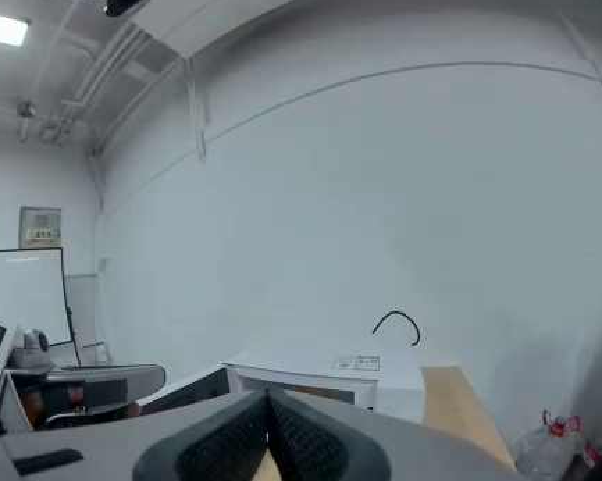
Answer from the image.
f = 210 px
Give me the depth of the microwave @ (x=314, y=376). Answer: 34.5 cm
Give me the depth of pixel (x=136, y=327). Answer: 132.8 cm
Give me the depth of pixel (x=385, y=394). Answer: 27.1 cm
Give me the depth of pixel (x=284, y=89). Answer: 109.8 cm
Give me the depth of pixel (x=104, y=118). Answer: 159.9 cm
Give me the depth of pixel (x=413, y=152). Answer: 84.6 cm
